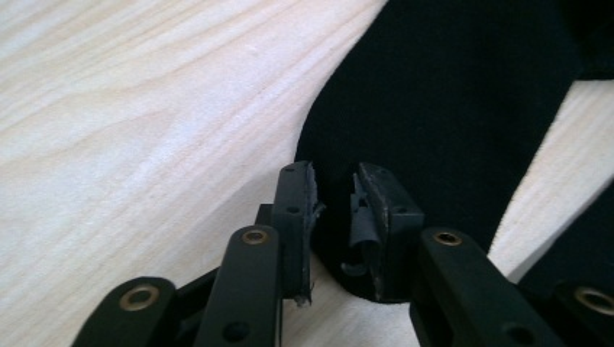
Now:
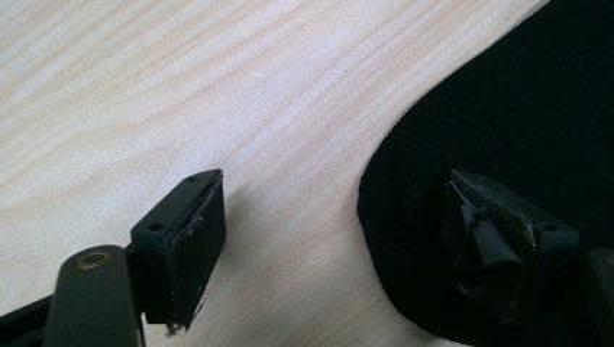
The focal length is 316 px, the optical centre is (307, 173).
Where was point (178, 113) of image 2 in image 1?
[172, 80]
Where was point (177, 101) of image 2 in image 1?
[171, 69]
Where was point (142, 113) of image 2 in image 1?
[135, 78]
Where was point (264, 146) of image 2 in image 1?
[257, 113]
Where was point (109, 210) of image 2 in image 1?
[102, 171]
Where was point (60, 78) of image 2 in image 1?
[44, 40]
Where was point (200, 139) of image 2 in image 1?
[195, 105]
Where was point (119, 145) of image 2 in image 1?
[111, 108]
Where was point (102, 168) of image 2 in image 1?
[93, 130]
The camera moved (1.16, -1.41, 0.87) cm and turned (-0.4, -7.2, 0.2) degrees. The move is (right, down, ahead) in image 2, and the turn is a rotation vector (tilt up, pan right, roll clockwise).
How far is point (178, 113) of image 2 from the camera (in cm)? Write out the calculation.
In image 1: (172, 80)
Lens distortion: small
Without the rotation = (172, 80) rotated by (0.4, 7.2, -0.2) degrees = (216, 82)
Shift in x = 216 - 178 = 38 px
Pixels from centre = 216 - 307 = -91 px
Depth = (focal length × move right - pixels from centre × move ahead) / shift = (316 × 1.16 - (-91) × 0.87) / 38 = (366.56 - (-79.17)) / 38 = 445.73 / 38 = 11.7 cm
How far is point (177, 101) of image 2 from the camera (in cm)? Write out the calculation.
In image 1: (171, 69)
Lens distortion: small
Without the rotation = (171, 69) rotated by (0.4, 7.2, -0.2) degrees = (215, 72)
Shift in x = 215 - 177 = 38 px
Pixels from centre = 215 - 307 = -92 px
Depth = (focal length × move right - pixels from centre × move ahead) / shift = (316 × 1.16 - (-92) × 0.87) / 38 = (366.56 - (-80.04)) / 38 = 446.6 / 38 = 11.8 cm
